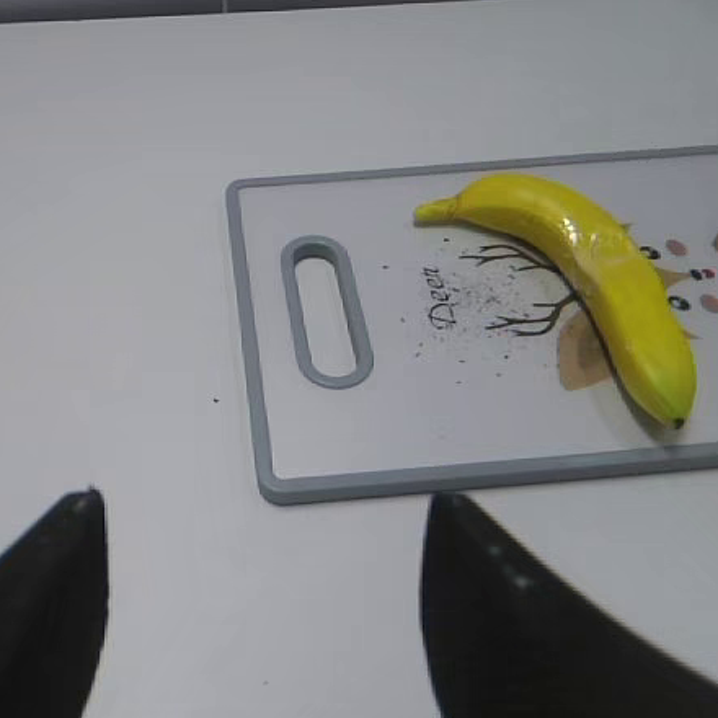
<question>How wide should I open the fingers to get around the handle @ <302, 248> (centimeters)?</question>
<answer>4.0 cm</answer>
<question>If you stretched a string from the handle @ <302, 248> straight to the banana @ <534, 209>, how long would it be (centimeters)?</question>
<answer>13.2 cm</answer>
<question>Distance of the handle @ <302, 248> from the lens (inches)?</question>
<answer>18.8 in</answer>
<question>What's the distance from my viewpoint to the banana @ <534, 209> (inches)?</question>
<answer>17.8 in</answer>
